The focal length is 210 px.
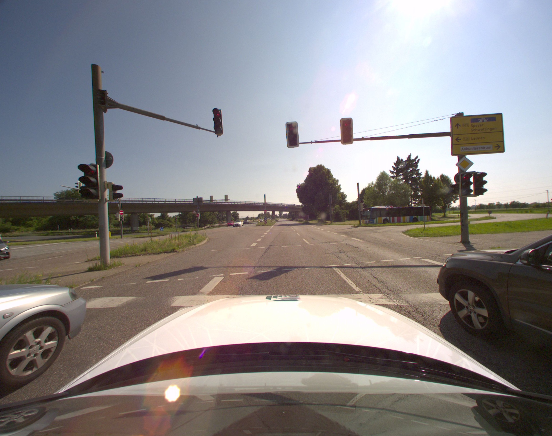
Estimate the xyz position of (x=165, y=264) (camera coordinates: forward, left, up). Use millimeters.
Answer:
(7368, 4070, -1667)

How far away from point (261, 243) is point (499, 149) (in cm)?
1355

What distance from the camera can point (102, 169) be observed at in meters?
6.90

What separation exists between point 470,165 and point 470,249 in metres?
10.9

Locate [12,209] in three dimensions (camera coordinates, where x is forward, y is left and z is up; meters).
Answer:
(35.82, 46.29, 1.29)

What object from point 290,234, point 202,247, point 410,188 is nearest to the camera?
point 202,247

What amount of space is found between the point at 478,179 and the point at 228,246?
43.8 ft

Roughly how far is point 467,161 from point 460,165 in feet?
1.23

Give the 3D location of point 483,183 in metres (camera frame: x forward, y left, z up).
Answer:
(10.16, -10.04, 1.60)

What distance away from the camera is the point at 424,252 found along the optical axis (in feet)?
27.4

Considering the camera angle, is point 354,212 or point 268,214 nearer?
point 268,214

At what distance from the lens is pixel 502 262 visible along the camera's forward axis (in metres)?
2.33

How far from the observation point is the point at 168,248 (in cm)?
1013

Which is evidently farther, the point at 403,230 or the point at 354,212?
the point at 354,212

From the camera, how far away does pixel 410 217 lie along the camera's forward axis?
112 ft

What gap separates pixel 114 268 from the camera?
6742 mm

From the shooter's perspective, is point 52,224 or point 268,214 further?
point 52,224

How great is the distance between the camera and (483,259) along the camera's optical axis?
249 centimetres

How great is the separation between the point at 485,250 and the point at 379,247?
7.38 meters

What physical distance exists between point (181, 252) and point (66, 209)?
4832cm

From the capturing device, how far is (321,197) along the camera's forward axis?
161ft

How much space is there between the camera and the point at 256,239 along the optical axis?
15088 mm

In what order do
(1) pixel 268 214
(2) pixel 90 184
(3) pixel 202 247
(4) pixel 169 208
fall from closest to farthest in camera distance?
(2) pixel 90 184
(3) pixel 202 247
(1) pixel 268 214
(4) pixel 169 208
